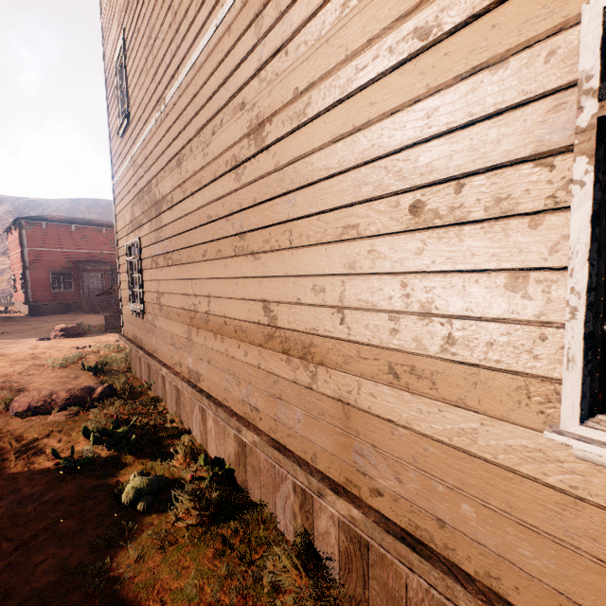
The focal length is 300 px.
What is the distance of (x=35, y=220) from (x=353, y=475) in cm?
2919

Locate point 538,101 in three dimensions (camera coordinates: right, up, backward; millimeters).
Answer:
(893, 764, -1150)

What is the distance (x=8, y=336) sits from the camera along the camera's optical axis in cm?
1449

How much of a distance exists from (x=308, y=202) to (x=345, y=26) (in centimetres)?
101

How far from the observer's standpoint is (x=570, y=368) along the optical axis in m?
1.09

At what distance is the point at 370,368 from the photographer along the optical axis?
1.84 metres

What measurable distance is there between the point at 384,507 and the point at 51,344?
1491 centimetres

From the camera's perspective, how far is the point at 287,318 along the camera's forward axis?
2459 millimetres

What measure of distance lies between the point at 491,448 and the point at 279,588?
7.24ft

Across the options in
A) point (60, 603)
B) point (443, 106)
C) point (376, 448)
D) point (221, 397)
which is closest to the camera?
point (443, 106)

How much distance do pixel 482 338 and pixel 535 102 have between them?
3.11ft

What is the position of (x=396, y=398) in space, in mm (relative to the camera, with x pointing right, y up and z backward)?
(530, -541, -1722)

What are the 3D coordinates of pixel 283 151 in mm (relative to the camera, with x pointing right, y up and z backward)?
(-151, 1178, -2350)

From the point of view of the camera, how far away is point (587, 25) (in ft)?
3.29

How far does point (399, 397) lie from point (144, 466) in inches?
153

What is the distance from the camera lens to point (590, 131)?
101cm

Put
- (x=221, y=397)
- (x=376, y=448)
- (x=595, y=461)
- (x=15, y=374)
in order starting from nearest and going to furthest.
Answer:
(x=595, y=461)
(x=376, y=448)
(x=221, y=397)
(x=15, y=374)

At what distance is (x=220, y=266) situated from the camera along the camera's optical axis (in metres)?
3.36

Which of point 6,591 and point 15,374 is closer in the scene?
point 6,591

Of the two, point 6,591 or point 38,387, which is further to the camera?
point 38,387

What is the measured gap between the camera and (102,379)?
25.5 feet

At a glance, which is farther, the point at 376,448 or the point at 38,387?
the point at 38,387

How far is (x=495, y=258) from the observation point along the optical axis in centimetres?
128
